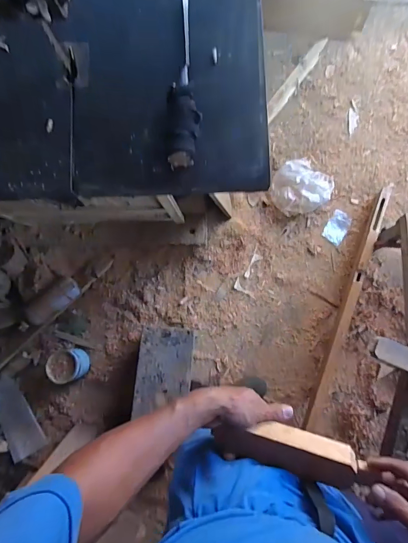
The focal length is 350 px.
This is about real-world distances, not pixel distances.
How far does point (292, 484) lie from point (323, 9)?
1.742 metres

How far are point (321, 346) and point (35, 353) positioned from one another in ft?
3.558

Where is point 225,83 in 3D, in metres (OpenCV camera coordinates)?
(0.033, -0.289, 0.542)

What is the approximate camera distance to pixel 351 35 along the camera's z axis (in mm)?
1493

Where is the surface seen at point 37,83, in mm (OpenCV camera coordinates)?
(-259, -293, 556)

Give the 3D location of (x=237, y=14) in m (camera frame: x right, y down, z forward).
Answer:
(0.053, -0.405, 0.557)

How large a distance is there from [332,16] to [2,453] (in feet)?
7.133

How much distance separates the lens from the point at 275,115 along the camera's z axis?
146.7cm

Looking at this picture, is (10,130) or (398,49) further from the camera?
(398,49)

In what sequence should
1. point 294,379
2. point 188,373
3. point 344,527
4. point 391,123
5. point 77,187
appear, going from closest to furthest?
point 344,527 → point 77,187 → point 188,373 → point 294,379 → point 391,123

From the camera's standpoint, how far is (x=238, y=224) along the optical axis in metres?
1.377

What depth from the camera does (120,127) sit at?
1.803ft

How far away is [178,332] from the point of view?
46.09 inches

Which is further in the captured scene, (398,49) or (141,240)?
(398,49)

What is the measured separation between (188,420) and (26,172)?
0.431 m

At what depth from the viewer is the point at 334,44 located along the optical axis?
1.516 meters

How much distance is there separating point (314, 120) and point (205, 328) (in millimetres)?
975

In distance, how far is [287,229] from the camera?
4.580 ft

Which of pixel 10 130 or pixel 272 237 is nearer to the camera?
pixel 10 130

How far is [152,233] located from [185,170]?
0.832m

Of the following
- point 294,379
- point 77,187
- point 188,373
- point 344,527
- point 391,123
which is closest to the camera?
point 344,527

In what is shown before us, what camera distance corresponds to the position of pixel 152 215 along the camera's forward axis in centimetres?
113.4

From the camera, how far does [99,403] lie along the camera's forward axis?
1.316 m
